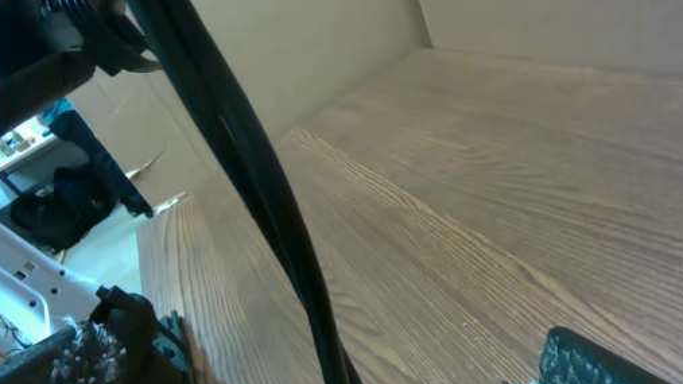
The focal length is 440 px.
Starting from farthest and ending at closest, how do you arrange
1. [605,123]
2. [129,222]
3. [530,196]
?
[129,222] → [605,123] → [530,196]

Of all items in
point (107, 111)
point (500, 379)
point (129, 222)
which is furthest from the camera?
point (129, 222)

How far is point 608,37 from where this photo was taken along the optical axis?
659 millimetres

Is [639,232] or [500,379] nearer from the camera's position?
[500,379]

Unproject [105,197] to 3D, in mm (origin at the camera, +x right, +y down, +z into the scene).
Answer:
(-1706, 39, 3113)

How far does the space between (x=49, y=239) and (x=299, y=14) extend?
2.886 metres

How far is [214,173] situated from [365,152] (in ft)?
1.272

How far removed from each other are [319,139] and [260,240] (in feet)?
0.957

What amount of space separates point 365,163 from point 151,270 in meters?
0.419

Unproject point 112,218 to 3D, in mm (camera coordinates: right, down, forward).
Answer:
(-1653, 194, 3110)

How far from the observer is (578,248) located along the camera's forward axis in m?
0.448

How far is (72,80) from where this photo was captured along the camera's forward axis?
22.0 centimetres

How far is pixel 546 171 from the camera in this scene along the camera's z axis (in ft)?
1.826

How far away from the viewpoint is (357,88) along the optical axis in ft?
3.443

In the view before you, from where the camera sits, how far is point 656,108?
56.8 cm

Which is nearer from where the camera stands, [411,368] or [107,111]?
[411,368]

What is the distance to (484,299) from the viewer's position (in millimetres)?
444

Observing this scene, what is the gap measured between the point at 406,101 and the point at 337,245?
39.7 cm

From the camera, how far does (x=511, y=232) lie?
50.0 centimetres

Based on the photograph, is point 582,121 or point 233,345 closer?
point 233,345

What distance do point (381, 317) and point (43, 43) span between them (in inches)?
15.52

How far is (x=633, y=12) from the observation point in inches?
23.92

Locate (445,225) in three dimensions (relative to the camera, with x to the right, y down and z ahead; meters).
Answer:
(0.129, 0.042, 0.551)
